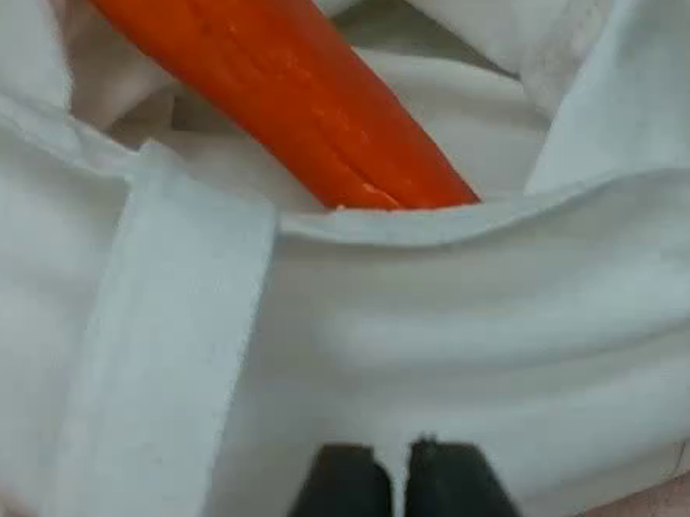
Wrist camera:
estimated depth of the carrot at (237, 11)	11.0 in
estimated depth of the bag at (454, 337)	9.8 in
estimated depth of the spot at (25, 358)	9.5 in
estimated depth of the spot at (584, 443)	10.2 in
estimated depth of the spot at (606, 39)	10.6 in
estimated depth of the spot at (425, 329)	9.7 in
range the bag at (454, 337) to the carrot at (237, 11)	3.2 in
